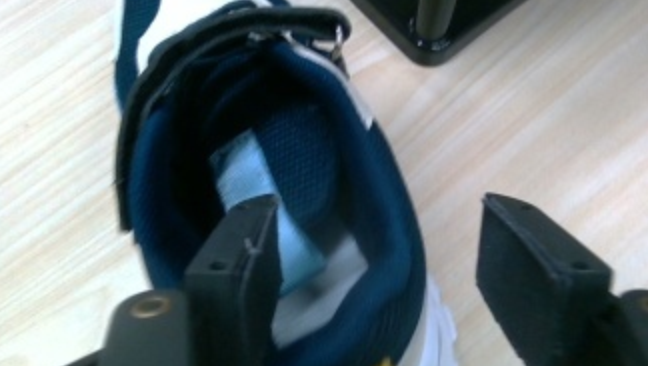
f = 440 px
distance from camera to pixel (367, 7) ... 0.218 m.
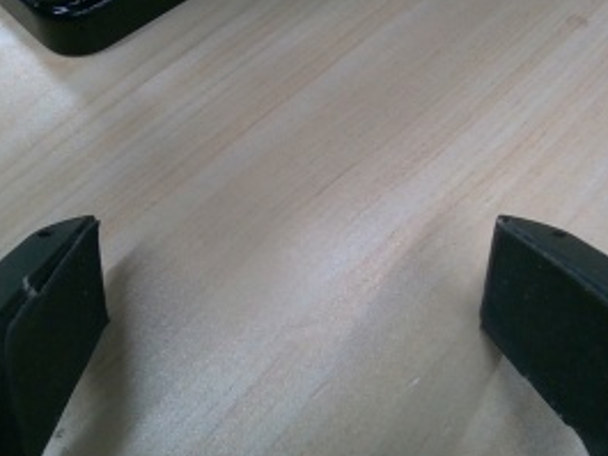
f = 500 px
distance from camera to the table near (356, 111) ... 0.131 m.
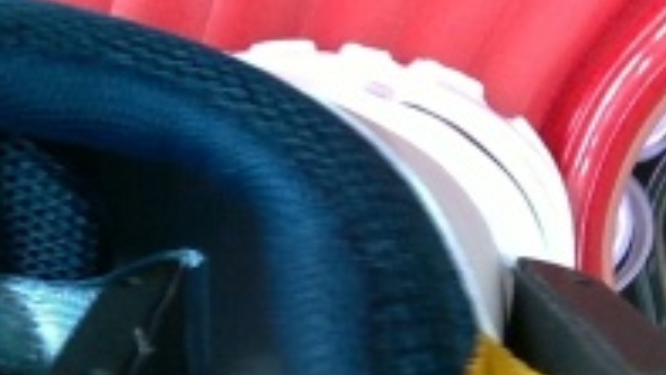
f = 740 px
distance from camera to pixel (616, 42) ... 0.154 m.
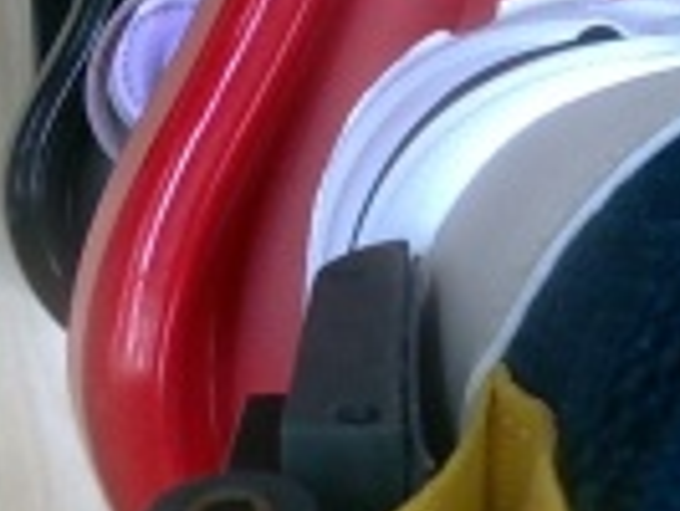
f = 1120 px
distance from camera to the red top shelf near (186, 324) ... 0.171 m.
